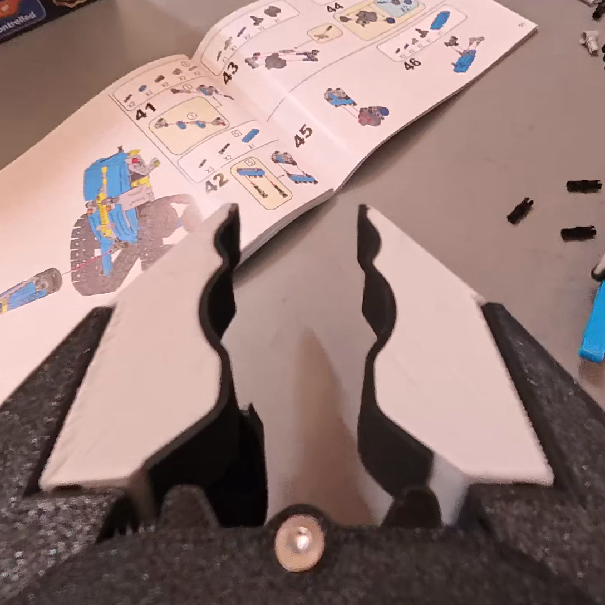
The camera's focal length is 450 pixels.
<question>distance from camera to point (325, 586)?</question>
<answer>52 millimeters</answer>
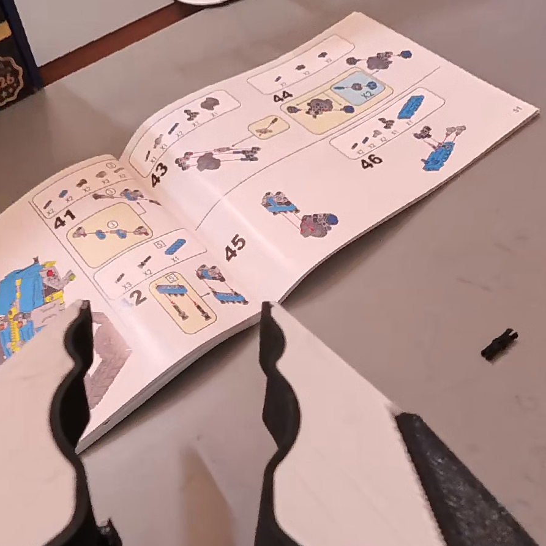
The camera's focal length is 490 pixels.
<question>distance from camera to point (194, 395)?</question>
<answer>203 millimeters</answer>
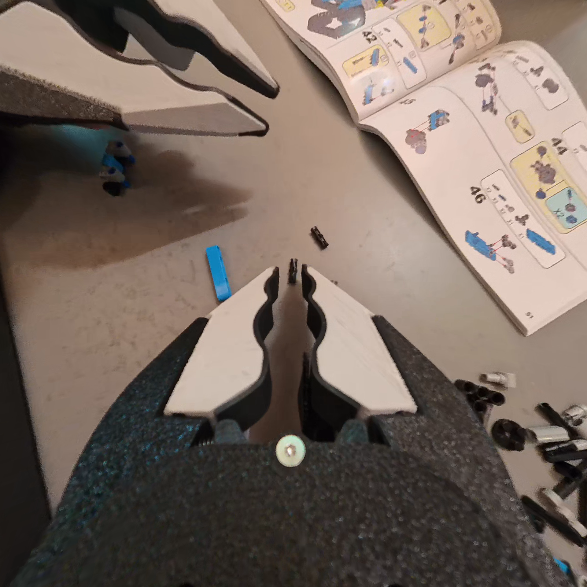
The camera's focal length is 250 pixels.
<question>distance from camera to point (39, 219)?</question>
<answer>185 millimeters</answer>
